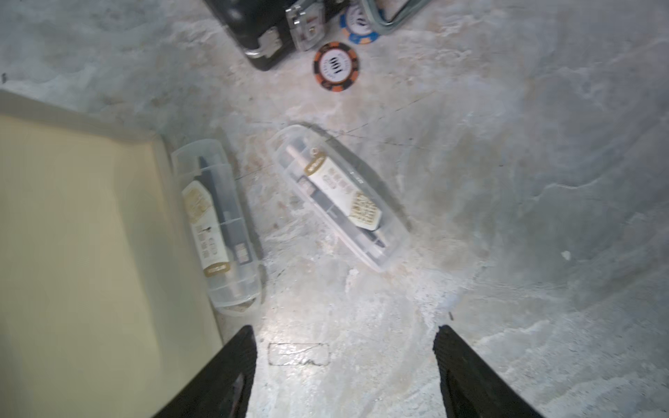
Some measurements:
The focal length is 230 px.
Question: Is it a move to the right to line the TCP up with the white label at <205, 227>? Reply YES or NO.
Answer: NO.

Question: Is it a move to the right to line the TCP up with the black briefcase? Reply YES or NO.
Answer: NO.

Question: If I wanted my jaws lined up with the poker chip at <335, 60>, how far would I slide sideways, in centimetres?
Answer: Looks like 0.5 centimetres to the left.

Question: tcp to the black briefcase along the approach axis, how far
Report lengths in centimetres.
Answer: 13.3 centimetres.

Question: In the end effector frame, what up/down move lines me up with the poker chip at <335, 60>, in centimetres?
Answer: Target offset 10.4 centimetres up.

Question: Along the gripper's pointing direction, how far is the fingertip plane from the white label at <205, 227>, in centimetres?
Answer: 9.9 centimetres in the pointing direction.

